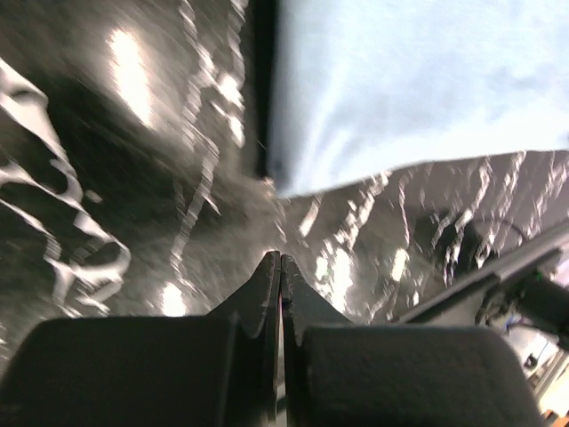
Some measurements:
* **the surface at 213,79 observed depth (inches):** 5.0
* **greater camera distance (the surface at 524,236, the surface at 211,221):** surface at 524,236
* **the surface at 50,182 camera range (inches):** 4.5
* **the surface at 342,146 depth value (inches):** 6.3
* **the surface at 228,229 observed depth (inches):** 6.4
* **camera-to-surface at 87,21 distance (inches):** 4.0
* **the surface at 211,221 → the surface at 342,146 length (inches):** 2.7
